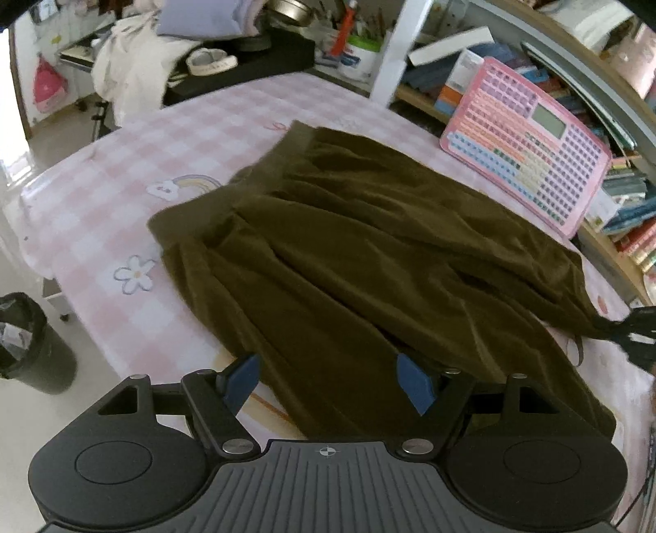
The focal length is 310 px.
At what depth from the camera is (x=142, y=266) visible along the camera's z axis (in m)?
0.22

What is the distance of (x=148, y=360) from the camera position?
0.594ft

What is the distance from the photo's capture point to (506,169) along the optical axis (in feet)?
1.47

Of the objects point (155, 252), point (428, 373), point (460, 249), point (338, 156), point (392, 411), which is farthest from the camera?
point (338, 156)

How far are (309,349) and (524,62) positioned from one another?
0.63 metres

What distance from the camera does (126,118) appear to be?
1.387 feet

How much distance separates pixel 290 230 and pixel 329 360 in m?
0.11

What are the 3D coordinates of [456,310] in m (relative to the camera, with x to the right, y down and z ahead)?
(0.109, 0.024, 0.249)

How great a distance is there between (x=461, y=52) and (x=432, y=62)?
3.45 inches

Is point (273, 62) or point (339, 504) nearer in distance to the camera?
point (339, 504)

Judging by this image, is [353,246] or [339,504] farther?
[353,246]

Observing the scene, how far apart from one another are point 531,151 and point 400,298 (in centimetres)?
42.9

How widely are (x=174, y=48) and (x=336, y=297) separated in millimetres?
529

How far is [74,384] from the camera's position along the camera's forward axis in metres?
0.69

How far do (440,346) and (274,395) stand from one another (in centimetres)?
12.7

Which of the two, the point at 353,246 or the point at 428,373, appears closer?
the point at 428,373

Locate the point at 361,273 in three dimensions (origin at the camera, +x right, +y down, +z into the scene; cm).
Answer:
(2.5, -0.7, 24.5)

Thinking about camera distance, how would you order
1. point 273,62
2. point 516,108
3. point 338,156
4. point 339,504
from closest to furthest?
point 339,504 → point 338,156 → point 516,108 → point 273,62

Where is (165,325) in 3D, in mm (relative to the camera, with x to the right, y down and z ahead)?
(-118, 31, 198)

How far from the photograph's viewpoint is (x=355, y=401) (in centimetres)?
19.4

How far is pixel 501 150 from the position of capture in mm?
440

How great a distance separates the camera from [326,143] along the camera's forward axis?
328mm

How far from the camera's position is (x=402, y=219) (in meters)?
0.27
